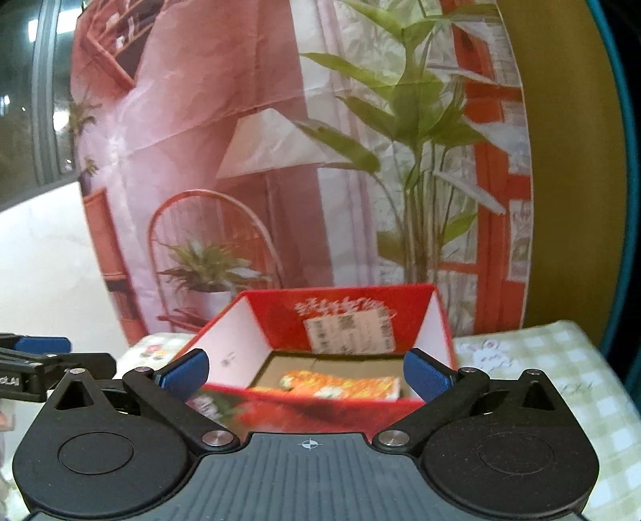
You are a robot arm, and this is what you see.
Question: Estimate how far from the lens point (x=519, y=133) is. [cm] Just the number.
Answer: 39.0

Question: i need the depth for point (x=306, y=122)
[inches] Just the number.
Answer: 20.3

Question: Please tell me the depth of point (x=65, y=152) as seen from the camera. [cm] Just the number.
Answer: 92.2

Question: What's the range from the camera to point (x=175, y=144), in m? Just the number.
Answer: 0.627

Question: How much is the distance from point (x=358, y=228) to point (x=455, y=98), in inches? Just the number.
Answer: 12.4

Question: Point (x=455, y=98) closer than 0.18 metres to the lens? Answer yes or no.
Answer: No

